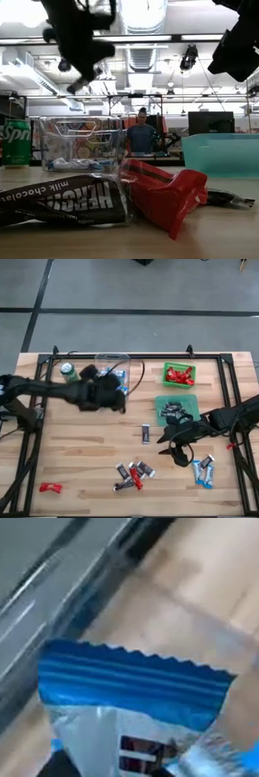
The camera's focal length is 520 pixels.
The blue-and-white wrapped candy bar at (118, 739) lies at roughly 8.3 cm from the camera.
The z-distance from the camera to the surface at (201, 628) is 36.2 cm.
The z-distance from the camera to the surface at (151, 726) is 8.4 cm.
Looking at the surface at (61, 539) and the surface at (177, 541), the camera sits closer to the surface at (177, 541).
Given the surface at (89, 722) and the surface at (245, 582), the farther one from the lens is the surface at (245, 582).
